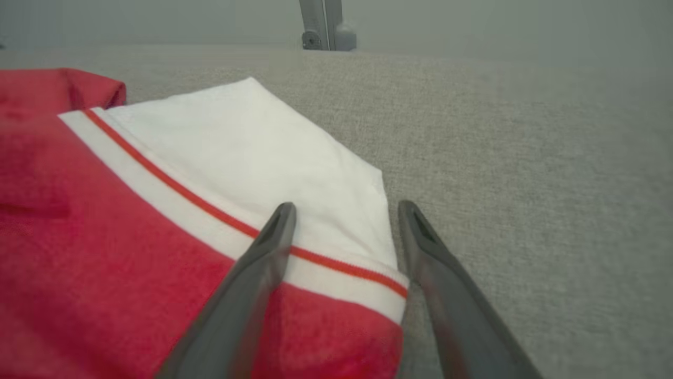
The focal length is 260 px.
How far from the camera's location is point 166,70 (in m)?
0.197

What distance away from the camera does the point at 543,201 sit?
10.8 centimetres

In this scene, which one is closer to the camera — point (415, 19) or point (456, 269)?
point (456, 269)

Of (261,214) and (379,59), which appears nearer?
(261,214)

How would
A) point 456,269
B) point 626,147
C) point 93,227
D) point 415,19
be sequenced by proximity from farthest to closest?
point 415,19 > point 626,147 > point 93,227 > point 456,269

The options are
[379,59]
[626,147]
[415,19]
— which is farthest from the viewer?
[415,19]

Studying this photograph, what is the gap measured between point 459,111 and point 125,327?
17.5 cm

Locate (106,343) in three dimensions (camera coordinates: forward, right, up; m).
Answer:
(0.078, -0.072, -0.049)

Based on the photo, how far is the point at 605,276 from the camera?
0.089 meters

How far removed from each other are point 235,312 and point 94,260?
0.072 m

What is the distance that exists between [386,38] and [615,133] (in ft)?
1.350

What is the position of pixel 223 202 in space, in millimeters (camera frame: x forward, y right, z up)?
(106, -46, -6)

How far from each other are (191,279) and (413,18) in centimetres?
48.8

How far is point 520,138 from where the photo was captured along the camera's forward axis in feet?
0.425

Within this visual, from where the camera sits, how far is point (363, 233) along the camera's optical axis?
3.85 inches

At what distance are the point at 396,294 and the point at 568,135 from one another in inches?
4.90

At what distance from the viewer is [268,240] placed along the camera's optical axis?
3.43 inches

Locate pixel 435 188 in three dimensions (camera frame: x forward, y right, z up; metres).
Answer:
(0.115, 0.044, 0.000)

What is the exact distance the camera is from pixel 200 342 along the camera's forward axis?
2.18 inches

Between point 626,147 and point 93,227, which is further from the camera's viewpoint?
point 626,147

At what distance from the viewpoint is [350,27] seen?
46.0 cm

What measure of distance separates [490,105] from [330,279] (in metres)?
0.132

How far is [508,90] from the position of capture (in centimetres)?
15.4
